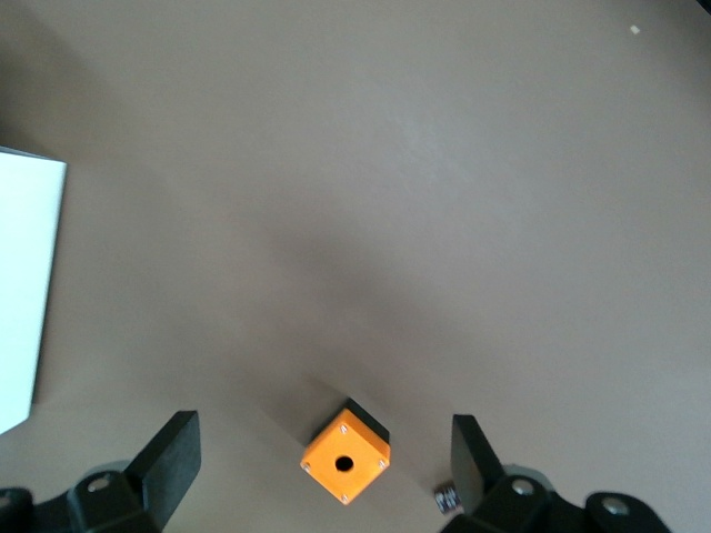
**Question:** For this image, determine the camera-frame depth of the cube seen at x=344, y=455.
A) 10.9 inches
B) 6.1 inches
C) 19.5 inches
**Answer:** C)

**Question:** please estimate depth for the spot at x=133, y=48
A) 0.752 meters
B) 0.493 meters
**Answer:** B)

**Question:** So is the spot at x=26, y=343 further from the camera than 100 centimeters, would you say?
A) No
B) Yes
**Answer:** A)

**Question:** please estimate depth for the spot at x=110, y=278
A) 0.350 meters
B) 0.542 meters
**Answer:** B)

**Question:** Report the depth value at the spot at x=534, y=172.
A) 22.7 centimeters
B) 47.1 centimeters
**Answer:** B)

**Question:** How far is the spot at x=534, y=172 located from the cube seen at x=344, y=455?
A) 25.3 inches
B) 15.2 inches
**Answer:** B)

